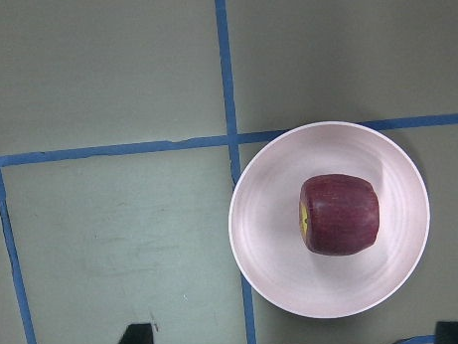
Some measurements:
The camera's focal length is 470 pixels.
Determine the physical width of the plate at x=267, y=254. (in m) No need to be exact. Probably around 0.20m.
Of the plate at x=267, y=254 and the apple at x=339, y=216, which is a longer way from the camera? That's the plate.
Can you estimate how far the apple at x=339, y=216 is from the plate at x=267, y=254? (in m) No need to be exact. Looks like 0.11m.
